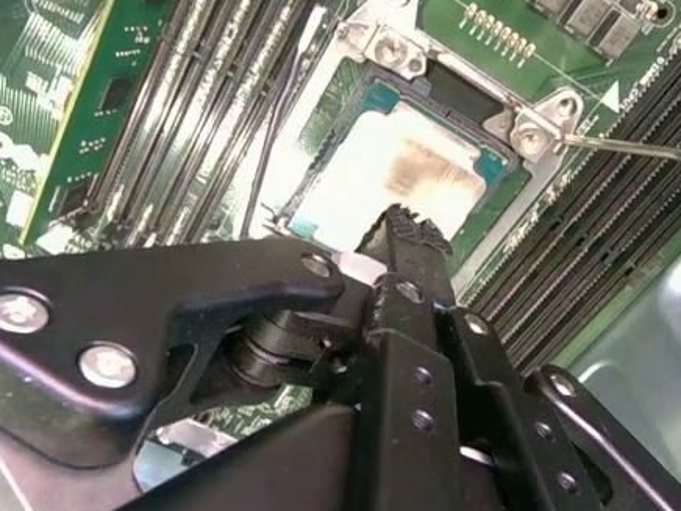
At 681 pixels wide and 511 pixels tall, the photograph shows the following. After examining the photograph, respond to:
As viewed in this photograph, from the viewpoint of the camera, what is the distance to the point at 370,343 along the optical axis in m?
0.099

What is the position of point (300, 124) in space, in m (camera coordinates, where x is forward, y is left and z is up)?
(0.181, 0.011, 0.038)

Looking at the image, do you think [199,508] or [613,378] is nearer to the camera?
[199,508]

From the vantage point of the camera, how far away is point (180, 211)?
0.195 metres

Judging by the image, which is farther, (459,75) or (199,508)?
(459,75)

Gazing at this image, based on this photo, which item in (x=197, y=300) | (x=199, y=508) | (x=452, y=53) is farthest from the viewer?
(x=452, y=53)

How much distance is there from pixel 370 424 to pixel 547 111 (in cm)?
12.8

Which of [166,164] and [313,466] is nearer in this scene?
[313,466]

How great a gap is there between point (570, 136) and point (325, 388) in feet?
0.345

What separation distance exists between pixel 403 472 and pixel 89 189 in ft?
0.478

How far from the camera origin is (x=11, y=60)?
178 mm

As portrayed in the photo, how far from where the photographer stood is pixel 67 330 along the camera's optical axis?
0.231 ft

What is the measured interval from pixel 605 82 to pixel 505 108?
0.028 metres

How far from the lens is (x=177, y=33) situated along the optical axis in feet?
0.552

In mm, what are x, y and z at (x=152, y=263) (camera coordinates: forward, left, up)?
(90, 27, -1)

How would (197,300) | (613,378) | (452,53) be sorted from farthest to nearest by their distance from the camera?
1. (613,378)
2. (452,53)
3. (197,300)

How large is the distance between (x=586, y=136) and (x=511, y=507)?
11.4 cm

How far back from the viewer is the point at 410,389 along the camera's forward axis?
8.6cm

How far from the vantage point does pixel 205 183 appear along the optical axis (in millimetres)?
190

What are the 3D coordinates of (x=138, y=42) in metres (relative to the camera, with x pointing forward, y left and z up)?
(0.158, 0.050, 0.053)

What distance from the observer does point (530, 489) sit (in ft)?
0.261

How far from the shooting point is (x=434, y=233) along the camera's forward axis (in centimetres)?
16.0

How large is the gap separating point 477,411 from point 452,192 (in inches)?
3.53
